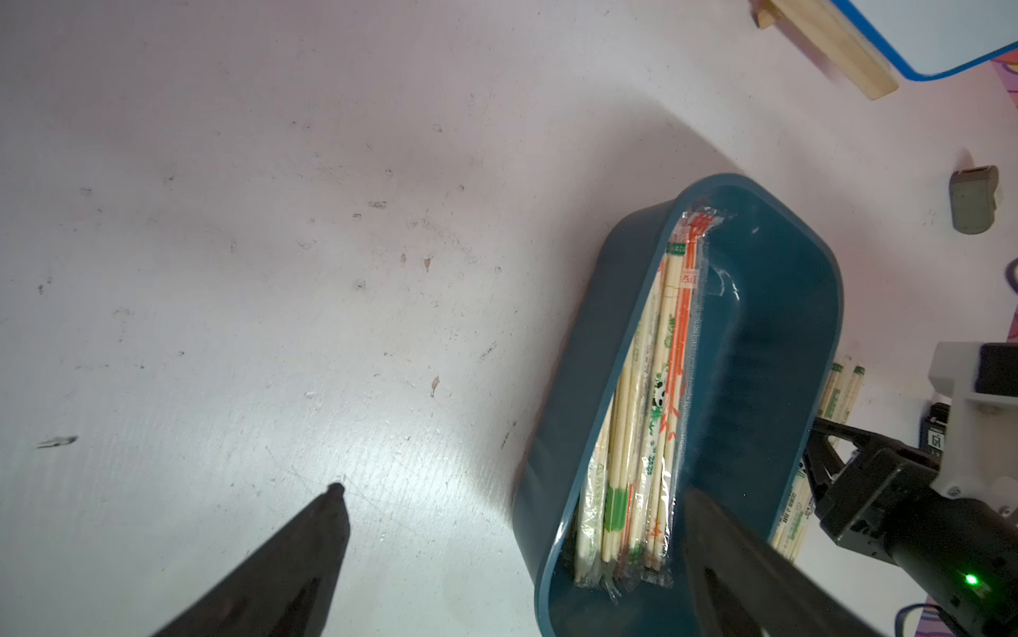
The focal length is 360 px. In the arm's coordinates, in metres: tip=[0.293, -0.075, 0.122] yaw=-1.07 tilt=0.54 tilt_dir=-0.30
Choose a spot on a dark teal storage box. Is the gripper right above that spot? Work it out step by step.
Dark teal storage box: at (772, 301)
Spot straight below the gripper: (431, 392)
Error right in the picture ≈ 0.239 m
Error up in the picture ≈ 0.041 m
Picture right, in the arm's axes = (cos(yaw), sin(yaw)) = (cos(-1.07), sin(-1.07)) = (0.480, -0.877)
Picture up, in the arm's axes = (-sin(yaw), cos(yaw)) = (0.877, 0.480)
Move = error right × picture right + error up × picture up = 0.239 × (0.480, -0.877) + 0.041 × (0.877, 0.480) = (0.151, -0.190) m
Target = tip + move = (0.293, -0.075) + (0.151, -0.190) = (0.444, -0.265) m
Distance to move = √(0.151² + (-0.190)²) = 0.243 m
Lined up (within 0.02 m)? 0.243 ≥ 0.02, so no
